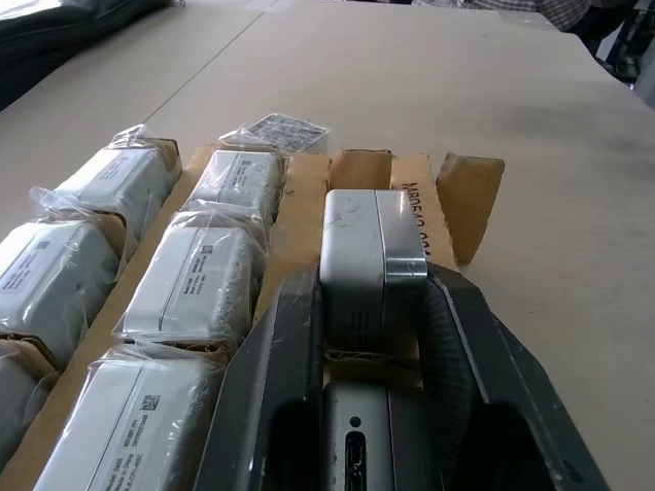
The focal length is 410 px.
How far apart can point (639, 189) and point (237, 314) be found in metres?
0.251

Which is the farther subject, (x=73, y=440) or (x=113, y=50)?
(x=113, y=50)

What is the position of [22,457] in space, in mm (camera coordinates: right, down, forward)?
(-65, 45, 85)

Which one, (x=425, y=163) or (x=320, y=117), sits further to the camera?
(x=320, y=117)

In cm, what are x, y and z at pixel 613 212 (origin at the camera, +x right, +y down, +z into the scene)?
(15.7, -1.8, 22.0)

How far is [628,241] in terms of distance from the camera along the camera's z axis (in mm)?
202

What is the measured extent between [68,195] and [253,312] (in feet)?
0.260

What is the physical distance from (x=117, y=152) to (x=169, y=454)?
0.131m

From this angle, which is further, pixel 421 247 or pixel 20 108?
pixel 20 108

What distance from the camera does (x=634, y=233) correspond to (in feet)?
0.678

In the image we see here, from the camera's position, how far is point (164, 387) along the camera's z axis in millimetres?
82

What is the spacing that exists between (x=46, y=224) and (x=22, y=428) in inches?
2.42

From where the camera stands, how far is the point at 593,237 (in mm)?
204

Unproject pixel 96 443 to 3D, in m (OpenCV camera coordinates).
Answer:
(-0.042, 0.036, 0.073)

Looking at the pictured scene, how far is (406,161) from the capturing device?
181 millimetres

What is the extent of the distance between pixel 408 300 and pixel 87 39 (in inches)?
18.02

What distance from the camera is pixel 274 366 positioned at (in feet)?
0.218

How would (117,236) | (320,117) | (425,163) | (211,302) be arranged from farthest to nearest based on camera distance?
1. (320,117)
2. (425,163)
3. (117,236)
4. (211,302)

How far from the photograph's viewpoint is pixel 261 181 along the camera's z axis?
14.7 centimetres

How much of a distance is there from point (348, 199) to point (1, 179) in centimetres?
24.1

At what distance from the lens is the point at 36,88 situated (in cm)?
34.2

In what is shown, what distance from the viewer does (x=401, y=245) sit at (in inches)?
3.52

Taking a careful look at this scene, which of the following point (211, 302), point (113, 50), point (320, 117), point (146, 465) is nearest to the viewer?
point (146, 465)
